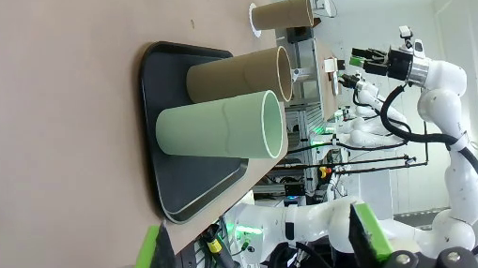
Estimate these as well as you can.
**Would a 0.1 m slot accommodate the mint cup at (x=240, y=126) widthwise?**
yep

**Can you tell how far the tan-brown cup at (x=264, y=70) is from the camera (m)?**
~0.479 m

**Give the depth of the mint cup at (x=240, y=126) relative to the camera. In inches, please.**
~15.2 in

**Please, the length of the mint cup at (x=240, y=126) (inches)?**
~6.7 in

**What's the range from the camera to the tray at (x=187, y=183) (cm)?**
~52.1 cm

